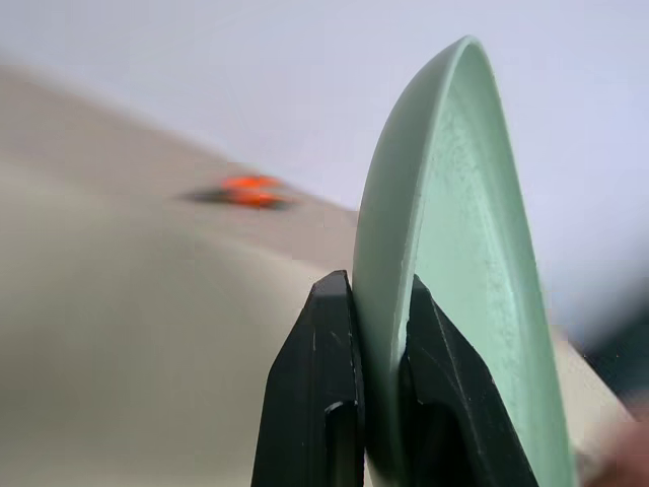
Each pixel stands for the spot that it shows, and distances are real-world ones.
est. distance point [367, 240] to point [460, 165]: 128 millimetres
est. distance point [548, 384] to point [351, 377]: 209 millimetres
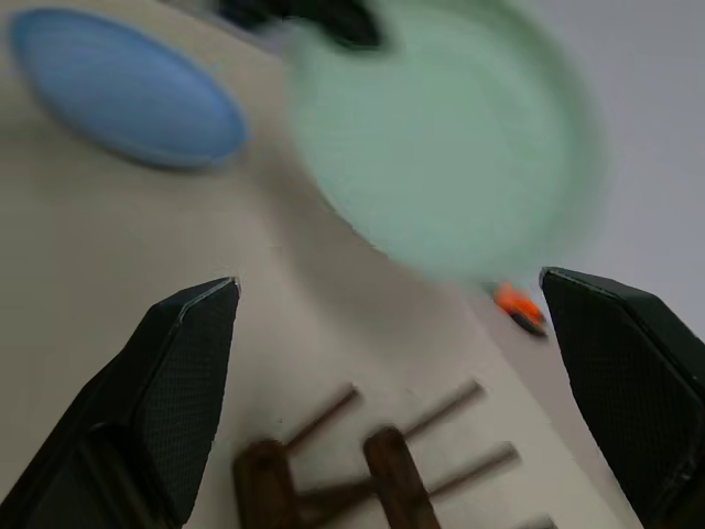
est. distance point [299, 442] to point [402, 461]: 75 millimetres
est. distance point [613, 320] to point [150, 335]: 77 millimetres
